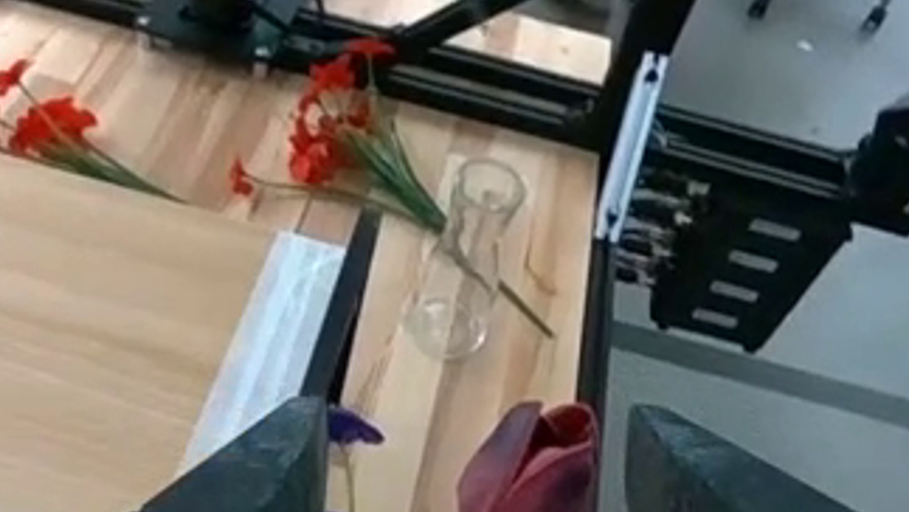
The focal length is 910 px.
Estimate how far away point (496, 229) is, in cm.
72.4
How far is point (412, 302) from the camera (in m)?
0.669
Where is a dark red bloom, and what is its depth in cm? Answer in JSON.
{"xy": [533, 479], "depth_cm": 23.6}
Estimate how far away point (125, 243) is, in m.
0.468
